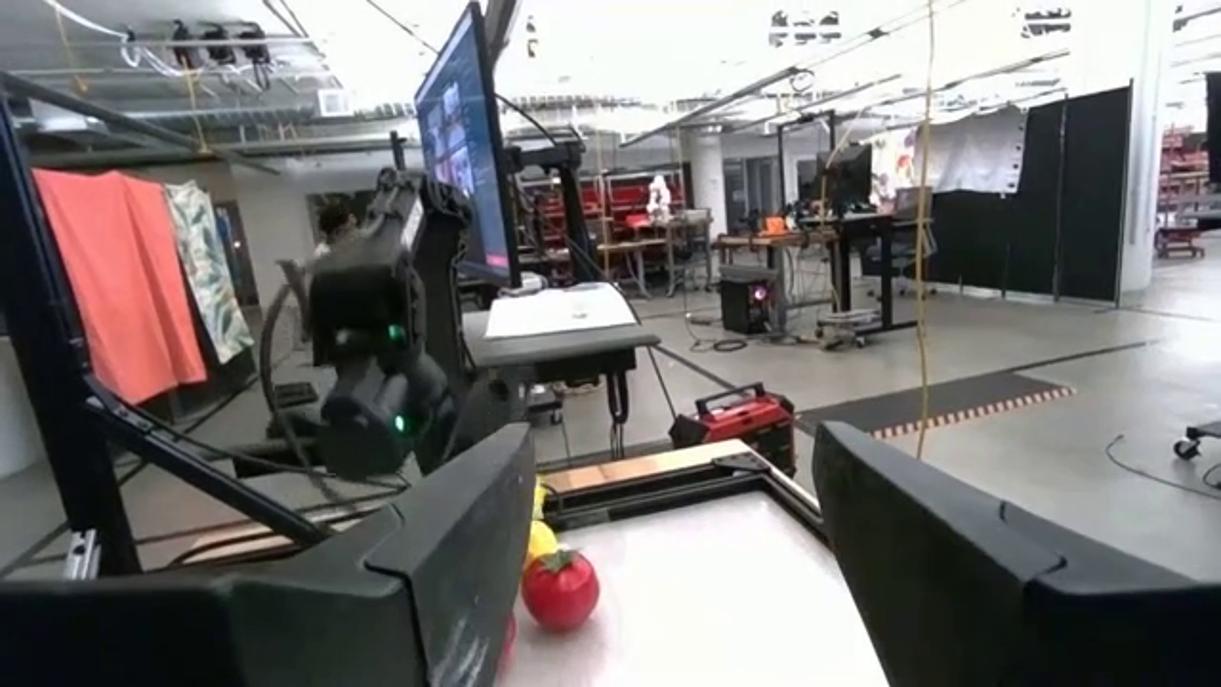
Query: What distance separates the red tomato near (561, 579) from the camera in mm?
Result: 550
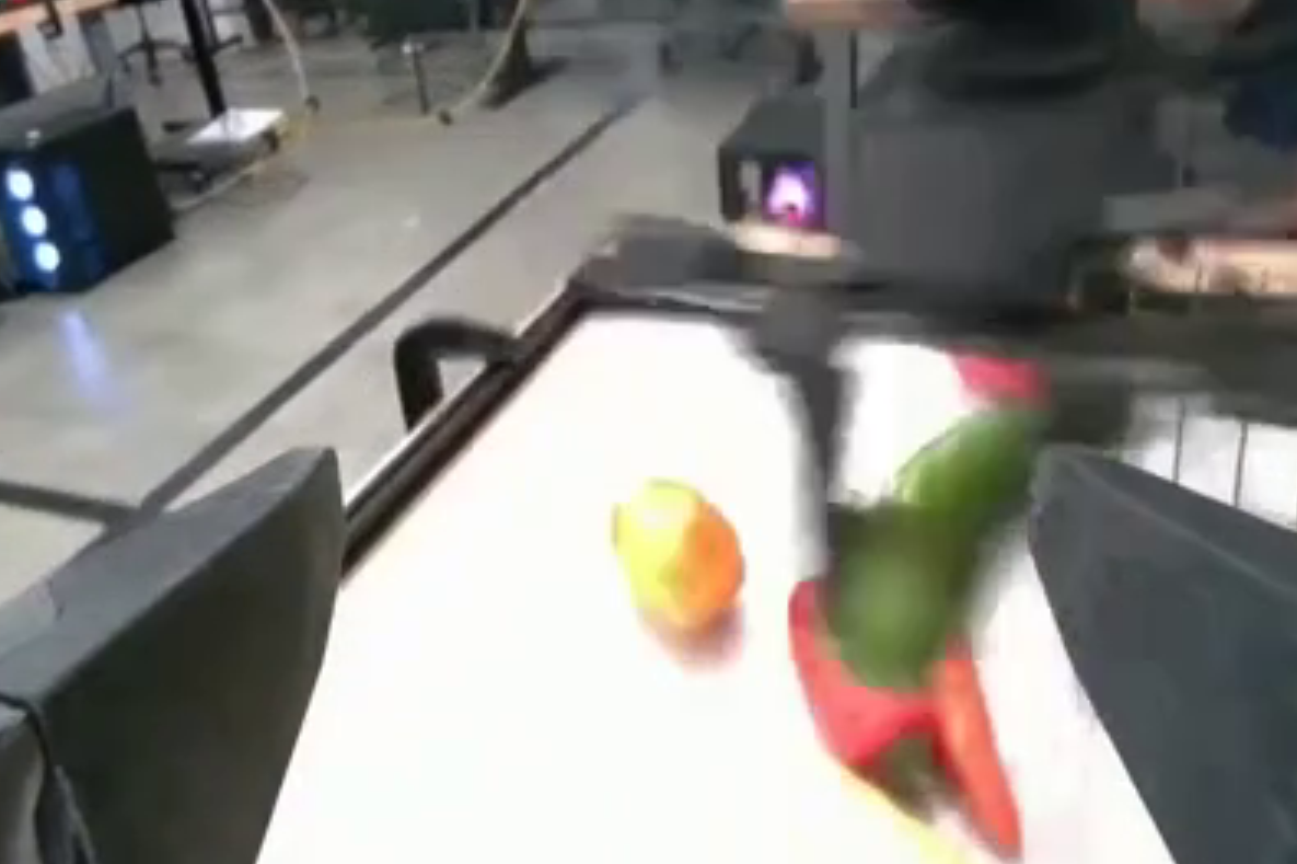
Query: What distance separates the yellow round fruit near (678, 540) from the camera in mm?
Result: 485
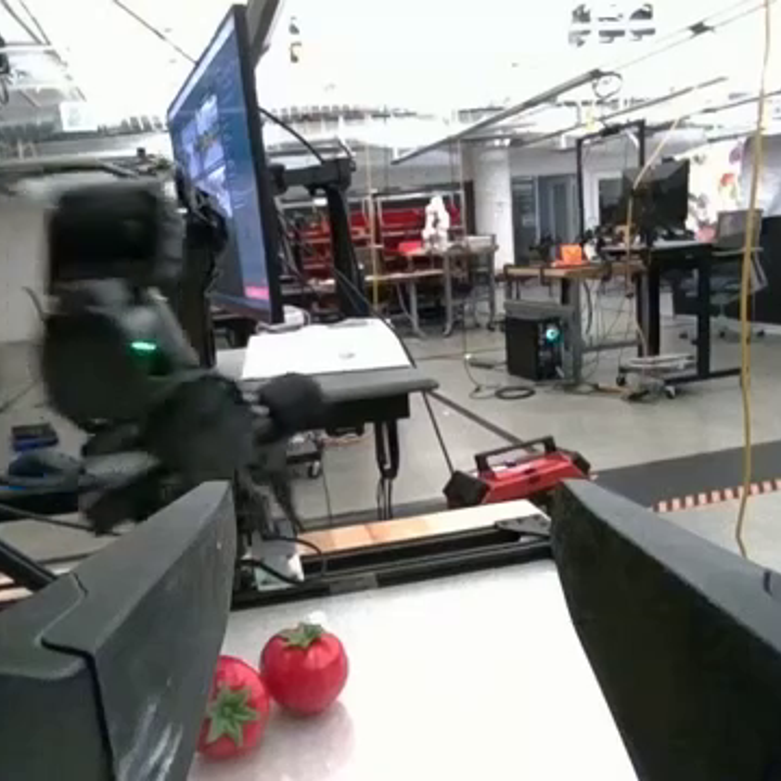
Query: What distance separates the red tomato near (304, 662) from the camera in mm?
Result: 555
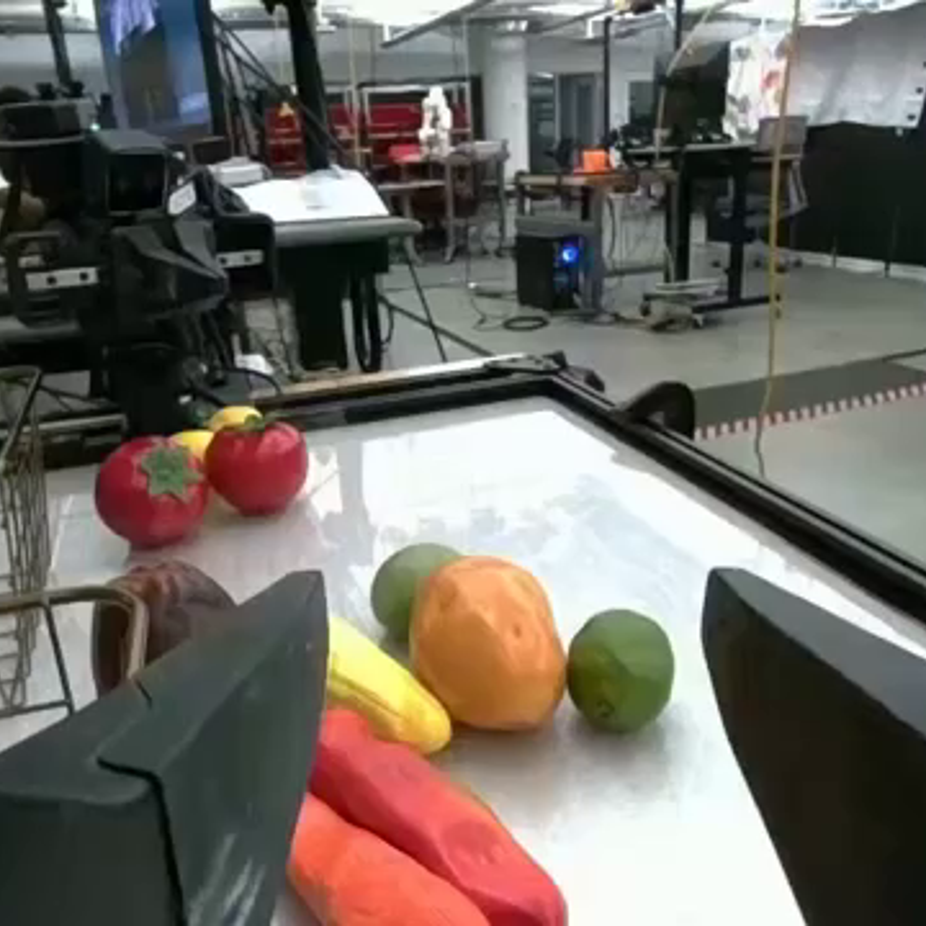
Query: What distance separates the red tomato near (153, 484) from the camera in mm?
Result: 514
